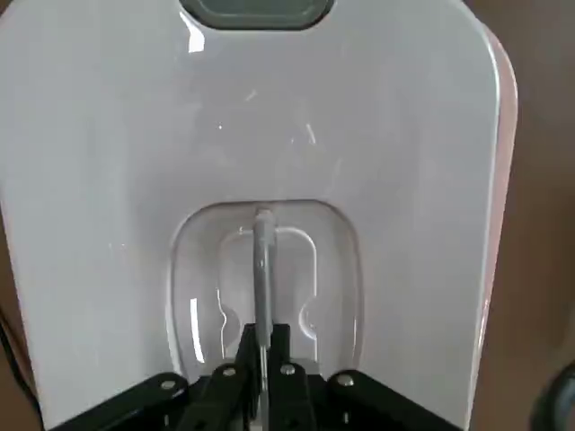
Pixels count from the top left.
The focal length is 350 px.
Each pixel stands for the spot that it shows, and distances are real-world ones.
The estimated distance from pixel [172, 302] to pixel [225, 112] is 9.1 cm.
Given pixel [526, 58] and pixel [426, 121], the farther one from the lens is pixel [526, 58].
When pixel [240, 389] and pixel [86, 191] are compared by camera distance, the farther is pixel [86, 191].
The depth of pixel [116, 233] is 15.3 cm.
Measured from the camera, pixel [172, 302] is 16.4 cm away.
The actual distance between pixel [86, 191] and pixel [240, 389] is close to 10.5 cm.
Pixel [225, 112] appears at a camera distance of 14.6 cm.
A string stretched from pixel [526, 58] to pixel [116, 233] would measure 38.2 cm.
